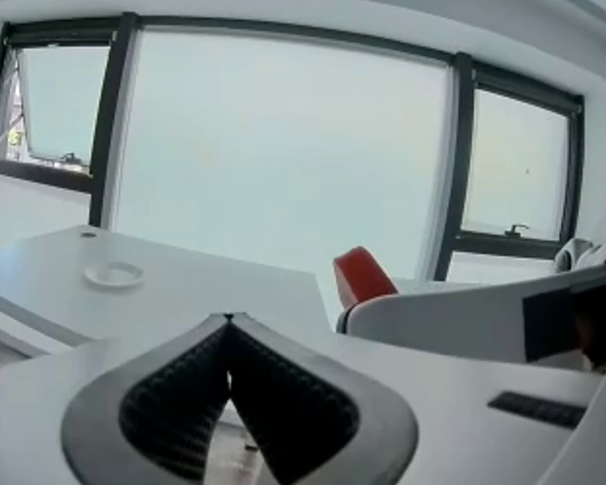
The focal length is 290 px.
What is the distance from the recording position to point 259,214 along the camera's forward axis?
4.241 ft

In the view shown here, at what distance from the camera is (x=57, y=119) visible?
45.84 inches

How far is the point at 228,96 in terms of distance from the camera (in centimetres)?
115.2

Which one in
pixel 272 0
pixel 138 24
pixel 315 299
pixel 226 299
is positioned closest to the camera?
pixel 226 299

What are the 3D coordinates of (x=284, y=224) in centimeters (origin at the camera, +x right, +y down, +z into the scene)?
(-8.0, -8.0, 131.7)

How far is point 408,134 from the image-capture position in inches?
51.07

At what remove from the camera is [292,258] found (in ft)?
4.458

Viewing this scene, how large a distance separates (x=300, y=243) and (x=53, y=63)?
1.692 meters

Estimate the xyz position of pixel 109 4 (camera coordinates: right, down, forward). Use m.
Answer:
(-0.825, -1.044, 0.824)

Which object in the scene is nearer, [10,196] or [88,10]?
[88,10]

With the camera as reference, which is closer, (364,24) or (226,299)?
(226,299)

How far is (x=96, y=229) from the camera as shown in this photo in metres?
0.880

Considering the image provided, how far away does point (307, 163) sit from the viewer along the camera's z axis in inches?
49.89

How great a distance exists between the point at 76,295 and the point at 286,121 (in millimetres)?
1053

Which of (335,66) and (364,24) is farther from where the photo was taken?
(335,66)

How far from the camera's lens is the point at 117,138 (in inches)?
42.97

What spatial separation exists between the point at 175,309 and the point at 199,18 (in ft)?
4.077

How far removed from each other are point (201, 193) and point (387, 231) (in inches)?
34.25

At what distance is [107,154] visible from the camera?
107.0 centimetres

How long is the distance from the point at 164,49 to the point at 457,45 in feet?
4.502

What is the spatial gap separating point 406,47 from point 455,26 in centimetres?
26.7

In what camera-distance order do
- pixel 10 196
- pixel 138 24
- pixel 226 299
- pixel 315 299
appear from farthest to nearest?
1. pixel 10 196
2. pixel 138 24
3. pixel 315 299
4. pixel 226 299

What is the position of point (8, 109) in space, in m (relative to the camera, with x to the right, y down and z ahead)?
(-1.709, -0.704, 1.038)
